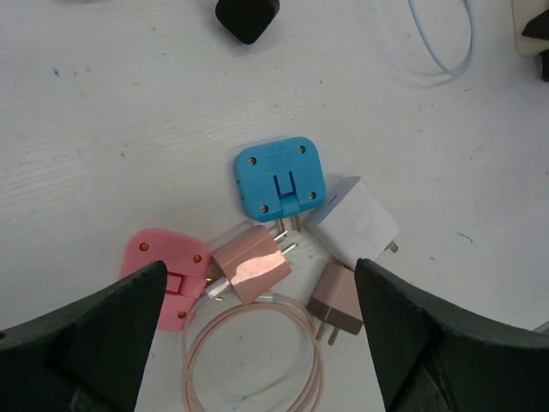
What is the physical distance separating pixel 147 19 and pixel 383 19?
0.642ft

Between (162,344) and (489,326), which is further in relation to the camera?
(162,344)

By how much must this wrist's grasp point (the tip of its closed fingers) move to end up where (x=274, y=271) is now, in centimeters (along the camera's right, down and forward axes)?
(0.5, 2.0, 8.9)

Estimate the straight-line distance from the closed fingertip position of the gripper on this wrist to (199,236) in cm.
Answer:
11.0

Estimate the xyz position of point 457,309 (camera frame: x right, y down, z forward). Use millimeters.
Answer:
(48, 27, 90)

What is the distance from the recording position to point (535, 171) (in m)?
0.361

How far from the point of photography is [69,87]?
214 millimetres

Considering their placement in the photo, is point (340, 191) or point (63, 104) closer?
point (63, 104)

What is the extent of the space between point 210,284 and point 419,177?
0.210 metres

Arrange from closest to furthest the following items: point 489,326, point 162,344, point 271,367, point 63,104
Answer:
point 489,326
point 63,104
point 162,344
point 271,367

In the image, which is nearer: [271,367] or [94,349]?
[94,349]

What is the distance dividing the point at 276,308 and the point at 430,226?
166 millimetres

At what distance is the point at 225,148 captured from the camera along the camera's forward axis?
24.9cm

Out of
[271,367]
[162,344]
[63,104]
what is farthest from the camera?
[271,367]

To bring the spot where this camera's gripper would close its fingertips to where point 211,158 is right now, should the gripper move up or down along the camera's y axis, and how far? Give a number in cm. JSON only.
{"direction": "up", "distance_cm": 6.1}

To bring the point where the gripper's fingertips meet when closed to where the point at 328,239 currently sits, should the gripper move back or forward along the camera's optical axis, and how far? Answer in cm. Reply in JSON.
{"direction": "forward", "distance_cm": 10.2}

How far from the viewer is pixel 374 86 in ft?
0.950

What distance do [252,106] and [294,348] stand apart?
0.197 m

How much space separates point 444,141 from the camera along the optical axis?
0.318 m

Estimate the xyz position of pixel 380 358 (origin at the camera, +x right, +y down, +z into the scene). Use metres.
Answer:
(0.035, 0.052, 0.115)

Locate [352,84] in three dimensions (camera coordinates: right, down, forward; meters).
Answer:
(0.062, -0.105, 0.283)

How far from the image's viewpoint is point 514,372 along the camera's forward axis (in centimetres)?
5.2

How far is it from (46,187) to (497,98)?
0.407 m

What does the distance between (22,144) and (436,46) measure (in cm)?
34.4

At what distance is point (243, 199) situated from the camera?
246 mm

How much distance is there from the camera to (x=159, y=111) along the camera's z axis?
233 mm

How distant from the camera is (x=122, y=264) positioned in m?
0.228
